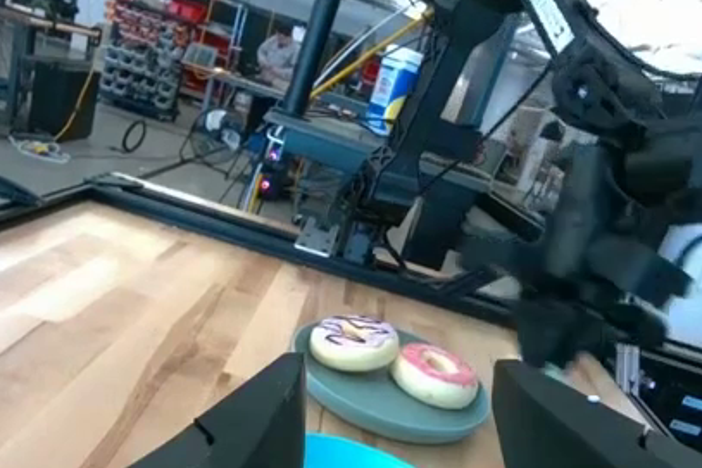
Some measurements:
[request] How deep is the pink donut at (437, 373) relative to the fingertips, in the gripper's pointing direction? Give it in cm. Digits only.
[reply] 33
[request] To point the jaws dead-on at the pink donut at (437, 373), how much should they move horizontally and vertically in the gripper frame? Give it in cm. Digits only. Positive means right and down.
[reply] (6, 18)
